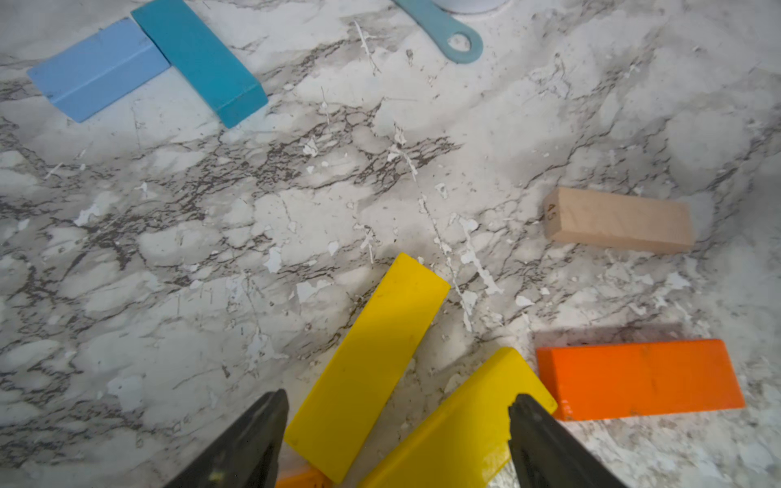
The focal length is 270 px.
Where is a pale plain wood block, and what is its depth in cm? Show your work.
Location: (587, 216)
Endpoints: (544, 212), (692, 229)
Span in the image = sqrt((692 - 544)^2 + (229 - 212)^2) = 149 px
Physical span: about 8.1 cm
Depth = focal length * physical span / span in the image = 270 * 8.1 / 149 = 14.7 cm
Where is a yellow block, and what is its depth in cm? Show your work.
Location: (326, 432)
Endpoints: (337, 349), (396, 383)
Span in the image = sqrt((396 - 337)^2 + (383 - 349)^2) = 68 px
Physical span: about 2.9 cm
Depth = focal length * physical span / span in the image = 270 * 2.9 / 68 = 11.5 cm
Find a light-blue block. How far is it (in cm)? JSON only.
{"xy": [101, 68], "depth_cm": 15.3}
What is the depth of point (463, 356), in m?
0.139
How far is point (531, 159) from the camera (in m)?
0.175
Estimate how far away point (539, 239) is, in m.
0.160
